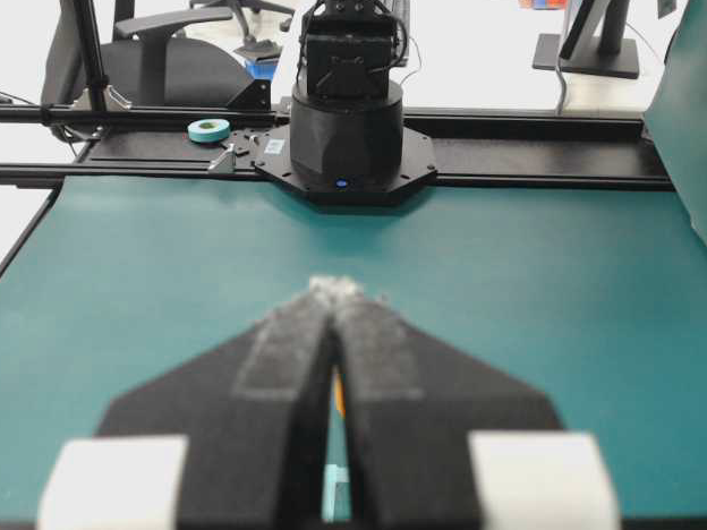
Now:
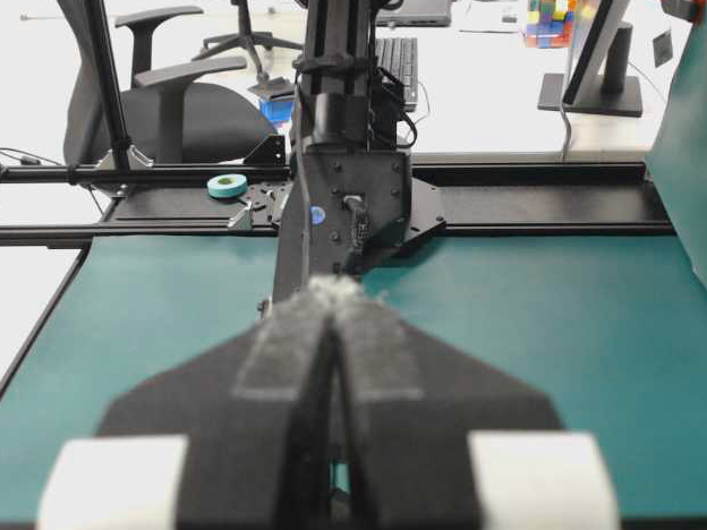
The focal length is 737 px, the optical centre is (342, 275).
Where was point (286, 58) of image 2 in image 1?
[274, 22]
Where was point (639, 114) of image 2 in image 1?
[636, 76]
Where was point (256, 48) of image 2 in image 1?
[244, 10]
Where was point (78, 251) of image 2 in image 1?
[49, 191]
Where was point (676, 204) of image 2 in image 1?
[676, 159]
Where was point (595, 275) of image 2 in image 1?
[590, 229]
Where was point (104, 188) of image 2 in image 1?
[79, 129]
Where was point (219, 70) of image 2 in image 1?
[203, 20]
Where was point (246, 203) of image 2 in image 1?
[228, 147]
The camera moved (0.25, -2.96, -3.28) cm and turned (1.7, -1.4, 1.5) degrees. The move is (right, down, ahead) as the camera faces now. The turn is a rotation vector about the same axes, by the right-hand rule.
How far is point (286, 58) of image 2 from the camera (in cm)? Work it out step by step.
Match in image 1: (274, 22)
Lens distortion: small
With the camera's turn undone = (274, 22) rotated by (-1.7, 1.4, -1.5) degrees = (286, 48)
Shift in y = 48 - 58 = -10 px
Pixels from centre = 48 - 275 = -227 px
Depth = (focal length · move down - pixels from centre · move ahead) / shift = (737 · (-2.96) - (-227) · (-3.28)) / (-10) = (-2181.52 - 744.56) / (-10) = -2926.08 / (-10) = 292.6 cm
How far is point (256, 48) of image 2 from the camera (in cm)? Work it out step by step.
Match in image 1: (244, 10)
Lens distortion: small
With the camera's turn undone = (244, 10) rotated by (-1.7, 1.4, -1.5) degrees = (257, 38)
Shift in y = 38 - 48 = -10 px
Pixels from centre = 38 - 275 = -237 px
Depth = (focal length · move down - pixels from centre · move ahead) / shift = (737 · (-2.96) - (-237) · (-3.28)) / (-10) = (-2181.52 - 777.36) / (-10) = -2958.88 / (-10) = 295.9 cm
